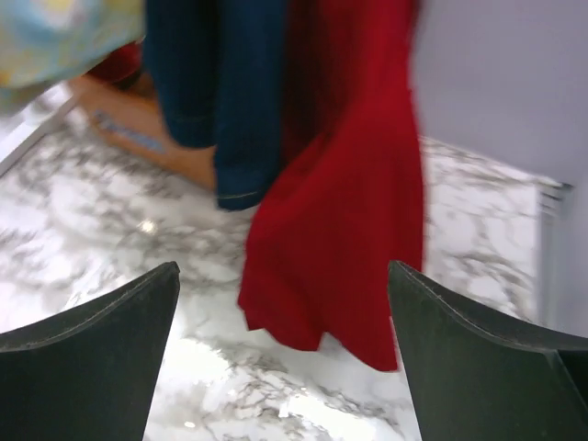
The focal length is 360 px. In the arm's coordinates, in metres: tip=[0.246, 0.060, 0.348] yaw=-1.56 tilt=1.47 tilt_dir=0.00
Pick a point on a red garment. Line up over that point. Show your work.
Red garment: at (340, 215)
Where the gripper would land: (272, 398)
Gap right in the picture ≈ 0.038 m
Gap up in the picture ≈ 0.066 m
Picture right, in the arm's axes = (cos(yaw), sin(yaw)) = (cos(-1.56), sin(-1.56)) = (0.011, -1.000)
Picture up, in the arm's axes = (-sin(yaw), cos(yaw)) = (1.000, 0.011)
Move = gap right × picture right + gap up × picture up = 0.038 × (0.011, -1.000) + 0.066 × (1.000, 0.011) = (0.066, -0.037) m
New position = tip + move = (0.246, 0.060) + (0.066, -0.037) = (0.312, 0.023) m
Distance to move = √(0.066² + (-0.037)²) = 0.076 m
Lined up to begin with (within 0.02 m)? 0.076 ≥ 0.02, so no
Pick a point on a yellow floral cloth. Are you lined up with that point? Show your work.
Yellow floral cloth: at (53, 40)
Where the gripper would land: (272, 398)
Gap right in the picture ≈ -0.210 m
Gap up in the picture ≈ 0.256 m
Picture right, in the arm's axes = (cos(yaw), sin(yaw)) = (cos(-1.56), sin(-1.56)) = (0.011, -1.000)
Picture up, in the arm's axes = (-sin(yaw), cos(yaw)) = (1.000, 0.011)
Move = gap right × picture right + gap up × picture up = -0.210 × (0.011, -1.000) + 0.256 × (1.000, 0.011) = (0.254, 0.213) m
New position = tip + move = (0.246, 0.060) + (0.254, 0.213) = (0.500, 0.273) m
Distance to move = √(0.254² + 0.213²) = 0.331 m
Lined up (within 0.02 m)? 0.331 ≥ 0.02, so no
